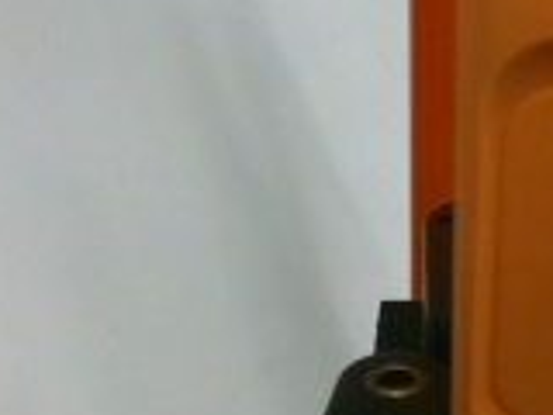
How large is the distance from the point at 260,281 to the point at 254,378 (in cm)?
3.5

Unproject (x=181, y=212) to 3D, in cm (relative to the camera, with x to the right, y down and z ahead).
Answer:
(-2.9, 0.2, 25.7)

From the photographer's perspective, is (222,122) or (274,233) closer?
(274,233)

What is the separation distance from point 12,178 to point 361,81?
0.158 metres

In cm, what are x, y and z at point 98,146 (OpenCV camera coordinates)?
(-5.6, -2.0, 26.4)

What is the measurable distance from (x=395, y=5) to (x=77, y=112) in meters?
0.196

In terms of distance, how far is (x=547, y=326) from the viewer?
51 millimetres

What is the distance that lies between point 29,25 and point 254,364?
0.485ft

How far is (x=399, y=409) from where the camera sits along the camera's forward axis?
0.228ft

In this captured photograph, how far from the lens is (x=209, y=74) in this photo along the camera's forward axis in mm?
306

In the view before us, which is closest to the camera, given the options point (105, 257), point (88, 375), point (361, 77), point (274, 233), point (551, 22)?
point (551, 22)

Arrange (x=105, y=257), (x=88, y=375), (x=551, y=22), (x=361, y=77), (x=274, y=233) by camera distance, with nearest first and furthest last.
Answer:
(x=551, y=22) → (x=88, y=375) → (x=105, y=257) → (x=274, y=233) → (x=361, y=77)

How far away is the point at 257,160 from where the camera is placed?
285 mm

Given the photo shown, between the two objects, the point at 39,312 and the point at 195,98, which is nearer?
the point at 39,312

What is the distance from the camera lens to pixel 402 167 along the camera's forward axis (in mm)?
313

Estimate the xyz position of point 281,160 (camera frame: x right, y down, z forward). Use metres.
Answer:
(0.003, -0.018, 0.290)

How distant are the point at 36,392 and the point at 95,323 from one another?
0.99 inches

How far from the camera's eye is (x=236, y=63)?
0.316m

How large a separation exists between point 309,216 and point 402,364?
19.9cm

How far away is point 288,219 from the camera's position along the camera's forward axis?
10.68 inches

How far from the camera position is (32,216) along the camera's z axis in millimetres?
238

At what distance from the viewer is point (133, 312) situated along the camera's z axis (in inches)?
8.98
